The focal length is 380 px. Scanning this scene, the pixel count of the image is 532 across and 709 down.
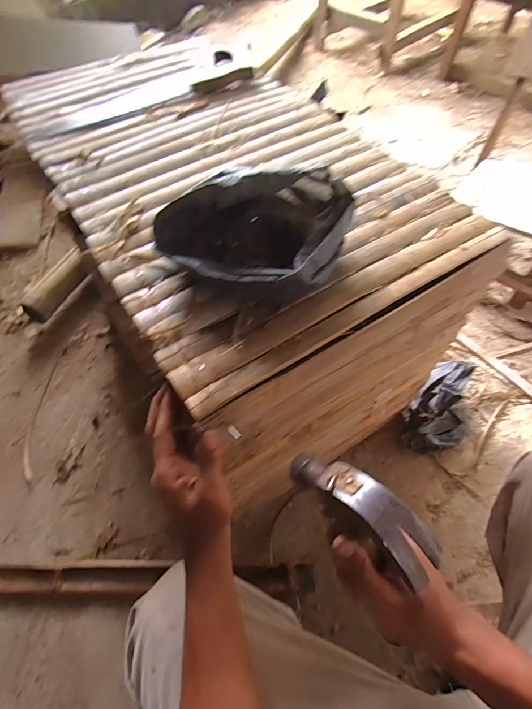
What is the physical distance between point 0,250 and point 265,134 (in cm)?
94.8

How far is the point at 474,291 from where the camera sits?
47.5cm

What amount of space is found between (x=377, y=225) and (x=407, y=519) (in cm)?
31.8

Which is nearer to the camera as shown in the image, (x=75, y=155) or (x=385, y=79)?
(x=75, y=155)

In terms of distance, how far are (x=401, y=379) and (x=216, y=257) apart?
0.349m

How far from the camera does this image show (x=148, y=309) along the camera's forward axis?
387 mm

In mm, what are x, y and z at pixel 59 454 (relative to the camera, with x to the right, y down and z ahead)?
(-425, 205, 771)

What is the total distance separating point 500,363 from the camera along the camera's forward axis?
34.71 inches

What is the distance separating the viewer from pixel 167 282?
404 millimetres

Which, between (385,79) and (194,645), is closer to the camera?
(194,645)

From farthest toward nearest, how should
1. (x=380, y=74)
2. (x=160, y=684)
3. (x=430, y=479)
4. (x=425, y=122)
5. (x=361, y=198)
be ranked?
(x=380, y=74)
(x=425, y=122)
(x=430, y=479)
(x=361, y=198)
(x=160, y=684)

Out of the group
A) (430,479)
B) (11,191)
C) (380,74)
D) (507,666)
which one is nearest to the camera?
(507,666)

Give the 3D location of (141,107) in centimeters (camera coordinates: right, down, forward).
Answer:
(-20.2, -40.3, 61.0)

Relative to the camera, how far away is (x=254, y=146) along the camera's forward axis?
535 millimetres

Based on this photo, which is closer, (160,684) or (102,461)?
(160,684)

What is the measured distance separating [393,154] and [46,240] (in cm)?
131.9

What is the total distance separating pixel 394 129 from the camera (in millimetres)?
1567

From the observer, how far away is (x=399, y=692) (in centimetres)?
37.3

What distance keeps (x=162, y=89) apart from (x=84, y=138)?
16.4 cm

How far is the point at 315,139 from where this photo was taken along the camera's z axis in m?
0.540

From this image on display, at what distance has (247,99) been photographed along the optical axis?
0.609 metres

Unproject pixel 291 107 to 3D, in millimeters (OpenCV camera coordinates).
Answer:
(41, -392, 595)

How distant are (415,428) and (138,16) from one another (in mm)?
2342
